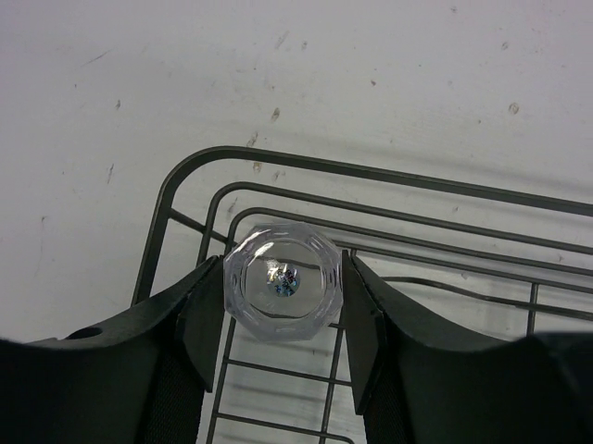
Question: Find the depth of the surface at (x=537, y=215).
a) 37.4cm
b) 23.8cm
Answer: b

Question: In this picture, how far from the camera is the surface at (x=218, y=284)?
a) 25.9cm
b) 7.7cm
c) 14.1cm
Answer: c

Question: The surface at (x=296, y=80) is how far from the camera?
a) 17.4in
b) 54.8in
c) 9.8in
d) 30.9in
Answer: c

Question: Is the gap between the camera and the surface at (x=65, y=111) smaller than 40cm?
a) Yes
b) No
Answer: a

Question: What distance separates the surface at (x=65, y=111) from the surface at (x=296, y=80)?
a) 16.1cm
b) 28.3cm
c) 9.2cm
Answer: a

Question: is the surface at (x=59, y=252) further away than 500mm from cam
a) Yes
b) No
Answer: b

